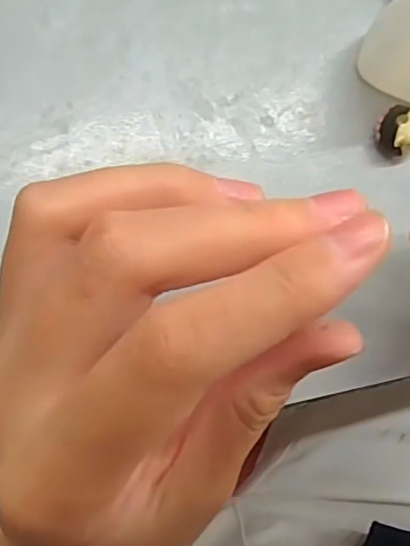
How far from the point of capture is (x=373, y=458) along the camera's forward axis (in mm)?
384

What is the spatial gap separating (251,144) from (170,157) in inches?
1.14

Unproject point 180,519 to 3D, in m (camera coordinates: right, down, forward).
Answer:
(-0.006, 0.059, 0.126)

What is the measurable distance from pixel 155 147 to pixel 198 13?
4.8 centimetres

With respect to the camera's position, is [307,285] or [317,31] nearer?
[307,285]

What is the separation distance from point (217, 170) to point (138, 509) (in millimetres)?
121

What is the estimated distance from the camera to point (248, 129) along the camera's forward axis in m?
0.20

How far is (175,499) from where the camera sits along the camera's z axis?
0.404 ft

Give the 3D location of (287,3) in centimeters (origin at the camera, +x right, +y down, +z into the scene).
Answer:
(2.9, -9.4, 20.2)

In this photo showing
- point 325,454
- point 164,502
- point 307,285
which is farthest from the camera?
point 325,454

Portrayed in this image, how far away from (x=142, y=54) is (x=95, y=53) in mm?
16

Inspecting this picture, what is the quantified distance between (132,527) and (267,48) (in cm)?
16.2

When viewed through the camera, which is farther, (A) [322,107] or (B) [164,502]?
(A) [322,107]

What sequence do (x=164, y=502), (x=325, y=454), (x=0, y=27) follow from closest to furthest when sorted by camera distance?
(x=164, y=502)
(x=0, y=27)
(x=325, y=454)

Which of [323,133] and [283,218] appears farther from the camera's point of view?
[323,133]

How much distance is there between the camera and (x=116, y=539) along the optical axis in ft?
0.36

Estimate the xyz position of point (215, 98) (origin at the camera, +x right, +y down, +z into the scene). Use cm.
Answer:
(0.4, -6.0, 19.8)

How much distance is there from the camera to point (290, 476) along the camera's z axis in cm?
39.4

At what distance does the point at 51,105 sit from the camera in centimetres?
19.1

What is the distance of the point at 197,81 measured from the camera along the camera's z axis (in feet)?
0.65

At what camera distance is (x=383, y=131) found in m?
0.20

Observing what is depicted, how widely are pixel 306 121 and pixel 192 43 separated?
4.8 cm

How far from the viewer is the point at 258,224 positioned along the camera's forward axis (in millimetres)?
101
